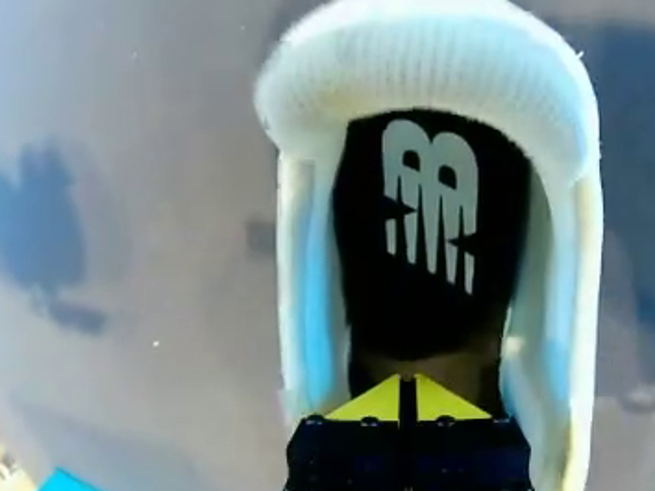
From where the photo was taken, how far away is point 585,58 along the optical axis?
119 mm

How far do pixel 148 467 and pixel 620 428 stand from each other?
37.8 cm

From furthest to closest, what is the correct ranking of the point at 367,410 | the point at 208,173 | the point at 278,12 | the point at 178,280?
the point at 178,280
the point at 208,173
the point at 278,12
the point at 367,410

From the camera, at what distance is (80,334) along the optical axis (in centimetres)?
25.7

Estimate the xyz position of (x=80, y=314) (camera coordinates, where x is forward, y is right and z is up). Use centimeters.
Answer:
(24.9, -18.9, -5.2)

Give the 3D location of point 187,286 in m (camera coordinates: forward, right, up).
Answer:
(0.205, -0.077, -0.022)

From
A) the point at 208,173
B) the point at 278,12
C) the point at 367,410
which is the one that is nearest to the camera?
the point at 367,410

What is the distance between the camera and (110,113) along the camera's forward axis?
0.19 meters

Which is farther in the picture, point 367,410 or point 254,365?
point 254,365

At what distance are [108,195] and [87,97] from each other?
0.06m

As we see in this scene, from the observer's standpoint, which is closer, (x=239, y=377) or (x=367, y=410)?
(x=367, y=410)

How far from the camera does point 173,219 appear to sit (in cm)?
19.5

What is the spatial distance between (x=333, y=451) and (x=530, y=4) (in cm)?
16.6

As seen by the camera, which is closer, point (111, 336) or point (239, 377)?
point (239, 377)

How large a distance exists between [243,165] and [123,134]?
0.08 meters

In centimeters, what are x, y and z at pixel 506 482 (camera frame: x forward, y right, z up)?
(6.3, 3.3, -4.9)

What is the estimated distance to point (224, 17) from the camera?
156mm

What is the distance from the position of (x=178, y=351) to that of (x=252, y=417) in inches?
2.38

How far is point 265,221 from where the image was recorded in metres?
0.18

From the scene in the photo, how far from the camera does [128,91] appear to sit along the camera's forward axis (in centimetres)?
18.2

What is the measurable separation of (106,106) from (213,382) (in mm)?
172

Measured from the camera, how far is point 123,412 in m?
0.27

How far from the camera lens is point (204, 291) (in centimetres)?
20.3
